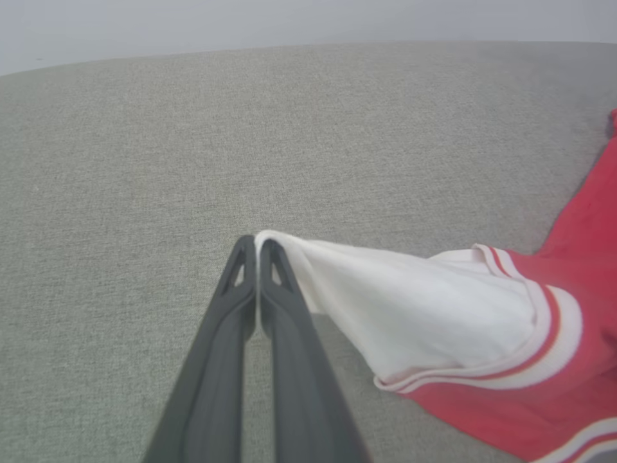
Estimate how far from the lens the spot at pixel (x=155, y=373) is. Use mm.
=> Roughly 160 millimetres.
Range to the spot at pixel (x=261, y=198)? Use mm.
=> About 230 millimetres.
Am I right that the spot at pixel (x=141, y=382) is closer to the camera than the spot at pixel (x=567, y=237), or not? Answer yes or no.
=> yes
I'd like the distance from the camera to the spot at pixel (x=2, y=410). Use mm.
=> About 139 millimetres from the camera.
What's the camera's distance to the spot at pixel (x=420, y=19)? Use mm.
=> Looks like 633 millimetres.
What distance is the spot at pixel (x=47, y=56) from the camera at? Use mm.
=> The camera is 529 millimetres from the spot at pixel (x=47, y=56).
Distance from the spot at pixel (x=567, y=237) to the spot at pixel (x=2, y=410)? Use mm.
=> About 354 millimetres.
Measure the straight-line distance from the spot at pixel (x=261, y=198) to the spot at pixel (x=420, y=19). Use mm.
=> Somewhere around 621 millimetres.
